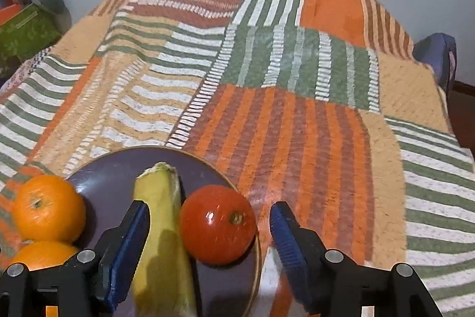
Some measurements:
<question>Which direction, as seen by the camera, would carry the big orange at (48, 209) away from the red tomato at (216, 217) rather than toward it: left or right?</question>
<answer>Left.</answer>
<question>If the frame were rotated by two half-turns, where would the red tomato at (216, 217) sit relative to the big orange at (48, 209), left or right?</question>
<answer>Right.</answer>
